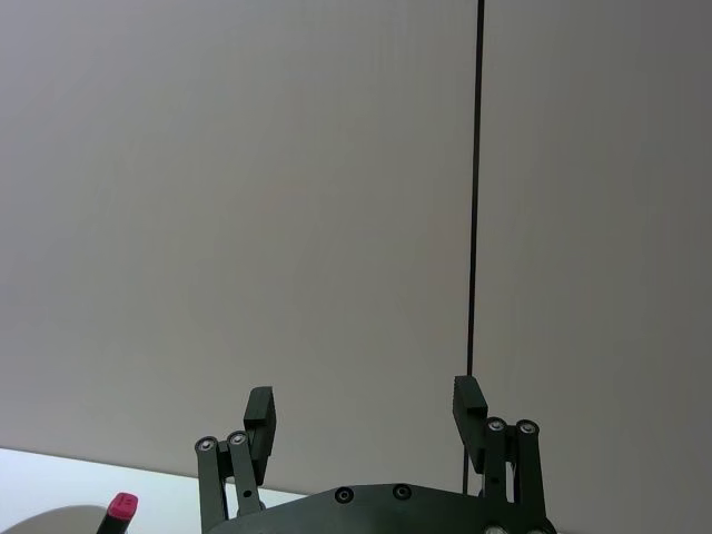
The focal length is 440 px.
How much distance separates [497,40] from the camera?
0.924ft

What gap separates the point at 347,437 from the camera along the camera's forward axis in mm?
407

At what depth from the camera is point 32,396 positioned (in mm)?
491

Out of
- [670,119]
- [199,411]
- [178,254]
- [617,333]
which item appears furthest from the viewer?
[199,411]

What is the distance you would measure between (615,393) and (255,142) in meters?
0.34

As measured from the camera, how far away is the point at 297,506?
0.11 metres

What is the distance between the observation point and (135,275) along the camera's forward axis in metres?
0.41

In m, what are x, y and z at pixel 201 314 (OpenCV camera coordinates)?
(-0.139, 0.043, 0.403)

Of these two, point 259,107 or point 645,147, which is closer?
point 645,147

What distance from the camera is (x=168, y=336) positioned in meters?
0.42

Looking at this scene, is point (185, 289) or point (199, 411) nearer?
point (185, 289)

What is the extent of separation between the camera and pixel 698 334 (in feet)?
1.01

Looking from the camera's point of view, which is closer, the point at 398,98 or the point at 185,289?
the point at 398,98

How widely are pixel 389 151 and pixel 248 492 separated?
253mm

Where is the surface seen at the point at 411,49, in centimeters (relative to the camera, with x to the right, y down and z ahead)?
(4.0, -14.8, 29.6)

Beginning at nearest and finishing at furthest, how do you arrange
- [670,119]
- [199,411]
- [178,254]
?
[670,119] → [178,254] → [199,411]

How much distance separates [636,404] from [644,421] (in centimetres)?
1.6

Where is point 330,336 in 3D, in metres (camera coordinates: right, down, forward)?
(-0.019, 0.060, 0.379)

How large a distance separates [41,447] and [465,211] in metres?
0.55

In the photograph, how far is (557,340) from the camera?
0.33 meters

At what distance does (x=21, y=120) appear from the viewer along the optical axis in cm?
38.8

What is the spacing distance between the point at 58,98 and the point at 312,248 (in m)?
0.26

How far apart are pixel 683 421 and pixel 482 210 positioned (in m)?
0.22
